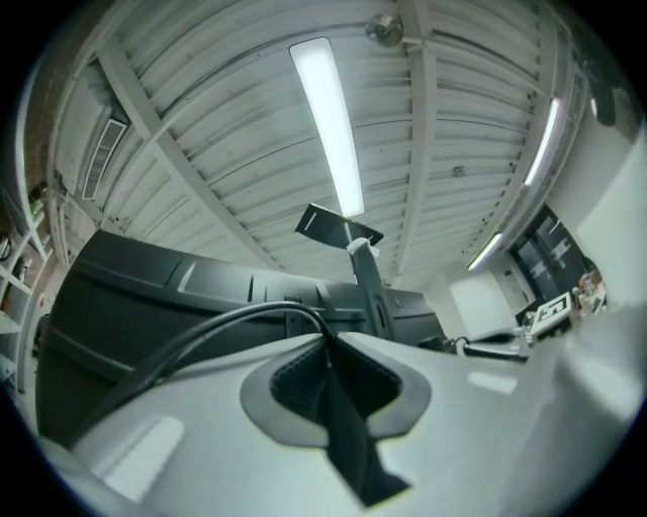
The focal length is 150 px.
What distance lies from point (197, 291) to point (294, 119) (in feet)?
4.15

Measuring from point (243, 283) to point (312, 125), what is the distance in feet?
4.07

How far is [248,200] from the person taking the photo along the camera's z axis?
4.520 feet

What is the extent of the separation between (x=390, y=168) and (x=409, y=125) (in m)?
0.43

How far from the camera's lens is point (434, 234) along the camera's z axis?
223.9cm

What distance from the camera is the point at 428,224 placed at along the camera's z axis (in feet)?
6.65

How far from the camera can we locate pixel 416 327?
0.43 meters

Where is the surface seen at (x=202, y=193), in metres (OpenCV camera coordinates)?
(-1.109, -0.590, 1.091)

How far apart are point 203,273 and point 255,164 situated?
4.091 ft

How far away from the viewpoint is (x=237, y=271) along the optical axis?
0.29 m

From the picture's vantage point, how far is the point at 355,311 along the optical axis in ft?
1.15

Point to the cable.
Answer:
(202, 333)

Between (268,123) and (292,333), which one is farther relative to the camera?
(268,123)

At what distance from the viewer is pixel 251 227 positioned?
167.0 cm

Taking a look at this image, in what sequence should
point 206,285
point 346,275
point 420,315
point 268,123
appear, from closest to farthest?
1. point 206,285
2. point 420,315
3. point 268,123
4. point 346,275

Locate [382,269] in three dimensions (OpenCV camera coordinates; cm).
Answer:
(110.9, 20.5, 288.5)

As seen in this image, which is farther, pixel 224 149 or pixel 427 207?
pixel 427 207

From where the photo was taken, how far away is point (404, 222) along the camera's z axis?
6.047ft
